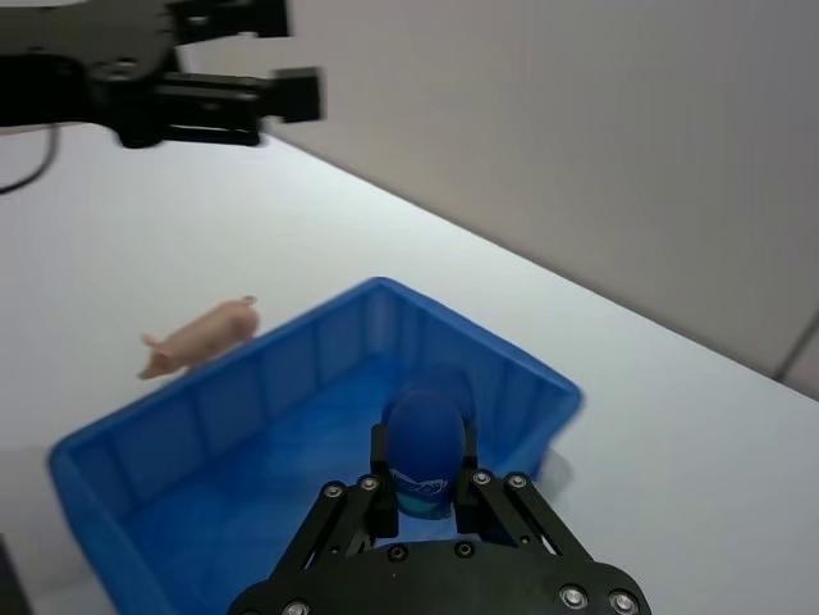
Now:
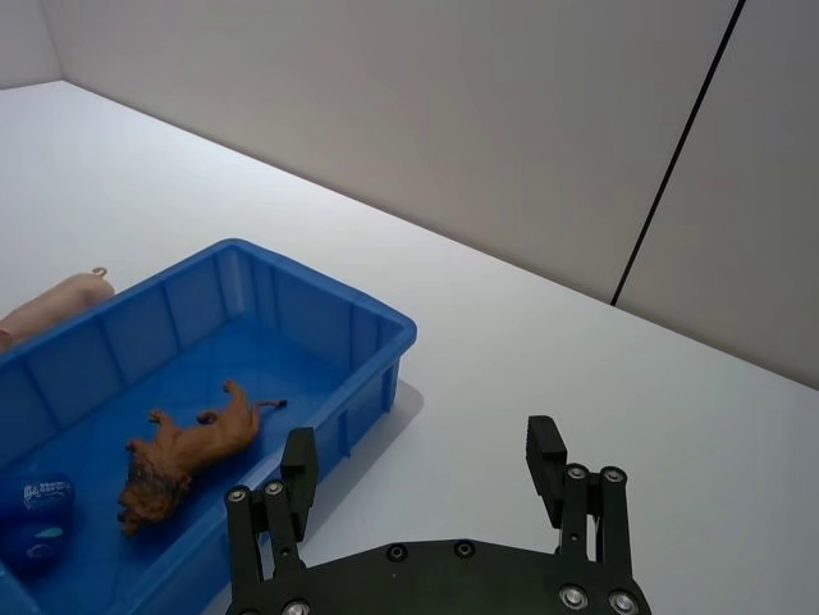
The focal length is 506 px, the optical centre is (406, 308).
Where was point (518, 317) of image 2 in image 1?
[671, 383]
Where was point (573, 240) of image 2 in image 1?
[738, 303]
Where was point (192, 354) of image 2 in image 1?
[331, 391]
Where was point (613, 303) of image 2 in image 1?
[779, 378]
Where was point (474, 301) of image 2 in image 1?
[619, 360]
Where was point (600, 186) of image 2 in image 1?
[782, 247]
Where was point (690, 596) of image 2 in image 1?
out of view
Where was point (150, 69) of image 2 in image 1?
hidden
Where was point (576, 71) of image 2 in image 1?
[768, 120]
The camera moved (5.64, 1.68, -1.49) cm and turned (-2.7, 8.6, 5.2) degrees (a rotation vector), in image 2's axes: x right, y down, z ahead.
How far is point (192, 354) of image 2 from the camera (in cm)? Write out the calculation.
Same point in image 1: (331, 391)
Lens distortion: small
Corrected for the turn = (331, 391) rotated by (2.7, -8.6, -5.2) degrees = (259, 379)
Parallax in x = 259 - 192 = 67 px
Pixels from centre = 259 - 406 = -147 px
Depth = (focal length · move right - pixels from centre · move ahead) / parallax = (506 · 5.64 - (-147) · (-1.49)) / 67 = (2853.84 - 219.03) / 67 = 2634.81 / 67 = 39.3 cm
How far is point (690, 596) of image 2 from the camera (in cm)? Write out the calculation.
Same point in image 1: out of view, so can't triangulate
Estimated depth ≈ 28.0 cm
